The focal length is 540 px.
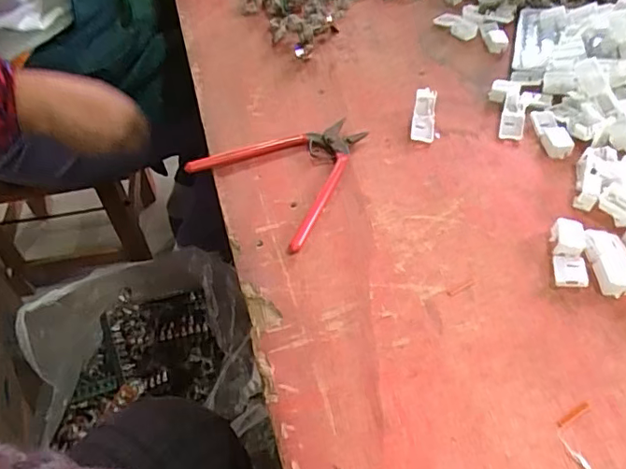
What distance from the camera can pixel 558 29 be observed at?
1.888 ft

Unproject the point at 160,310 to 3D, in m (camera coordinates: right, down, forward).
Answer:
(-0.227, 0.113, 0.796)

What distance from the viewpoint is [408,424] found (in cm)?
29.9

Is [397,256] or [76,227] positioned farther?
[76,227]

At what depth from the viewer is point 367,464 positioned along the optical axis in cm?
28.5

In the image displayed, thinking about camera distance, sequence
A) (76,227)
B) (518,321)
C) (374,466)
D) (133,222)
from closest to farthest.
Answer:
(374,466), (518,321), (133,222), (76,227)

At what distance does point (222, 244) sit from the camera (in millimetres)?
1138

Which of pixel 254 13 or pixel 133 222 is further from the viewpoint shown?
pixel 133 222

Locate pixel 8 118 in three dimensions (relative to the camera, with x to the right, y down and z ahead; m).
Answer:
(-0.312, -0.119, 0.551)

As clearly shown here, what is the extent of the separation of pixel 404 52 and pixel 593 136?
23.4 cm

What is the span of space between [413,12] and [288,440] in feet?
1.831

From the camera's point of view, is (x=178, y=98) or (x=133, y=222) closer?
(x=178, y=98)

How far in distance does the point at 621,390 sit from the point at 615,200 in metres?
0.148

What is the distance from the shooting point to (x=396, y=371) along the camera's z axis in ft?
1.058

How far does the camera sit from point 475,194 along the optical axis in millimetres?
423

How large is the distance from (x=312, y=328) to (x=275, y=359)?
32 mm

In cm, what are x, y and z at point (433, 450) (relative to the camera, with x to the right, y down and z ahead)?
(6.5, 11.6, 28.8)

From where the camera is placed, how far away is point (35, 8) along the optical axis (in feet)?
2.216

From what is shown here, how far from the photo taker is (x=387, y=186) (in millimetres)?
442

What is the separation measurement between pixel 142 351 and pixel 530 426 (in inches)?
23.83

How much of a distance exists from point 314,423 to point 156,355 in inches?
20.86

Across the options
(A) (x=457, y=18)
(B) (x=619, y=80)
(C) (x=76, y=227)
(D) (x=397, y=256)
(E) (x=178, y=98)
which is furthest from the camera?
(C) (x=76, y=227)

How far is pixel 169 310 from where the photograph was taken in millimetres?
799
